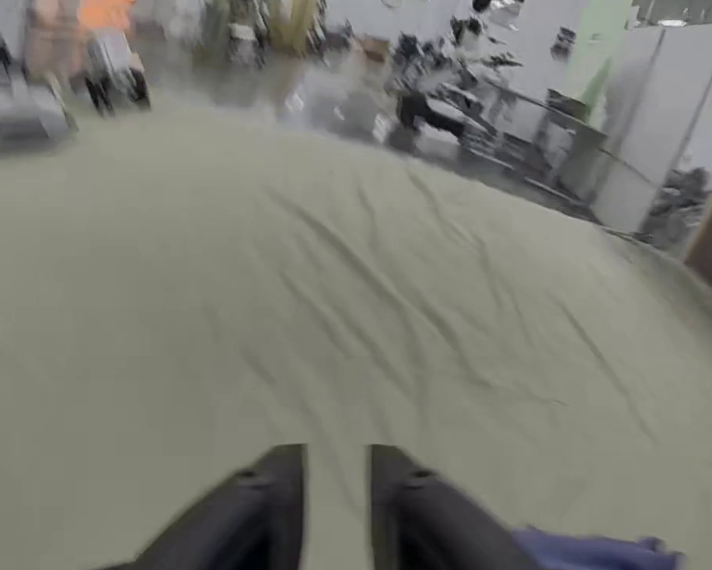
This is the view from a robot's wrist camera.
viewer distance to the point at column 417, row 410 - 35.1 cm
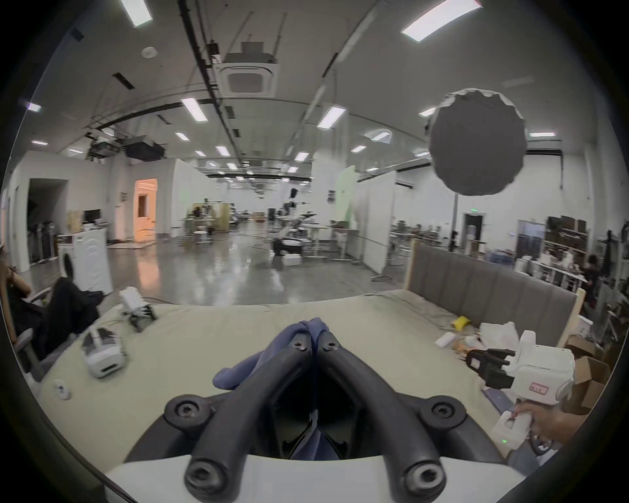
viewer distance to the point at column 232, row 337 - 67.9 cm
